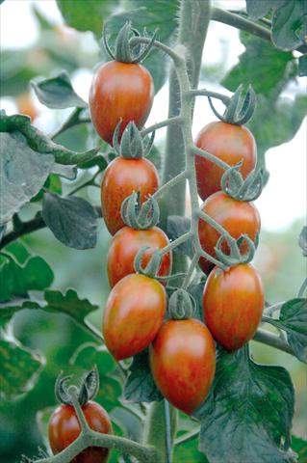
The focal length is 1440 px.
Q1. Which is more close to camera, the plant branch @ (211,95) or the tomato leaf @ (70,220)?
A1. the plant branch

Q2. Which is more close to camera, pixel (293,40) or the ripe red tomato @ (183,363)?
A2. the ripe red tomato @ (183,363)

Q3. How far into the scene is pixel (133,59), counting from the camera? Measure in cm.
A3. roughly 67.4 cm

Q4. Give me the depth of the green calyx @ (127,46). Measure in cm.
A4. roughly 66.8 cm

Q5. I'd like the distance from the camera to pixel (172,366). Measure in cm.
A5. roughly 62.2 cm

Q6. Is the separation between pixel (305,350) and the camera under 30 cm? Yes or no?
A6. no

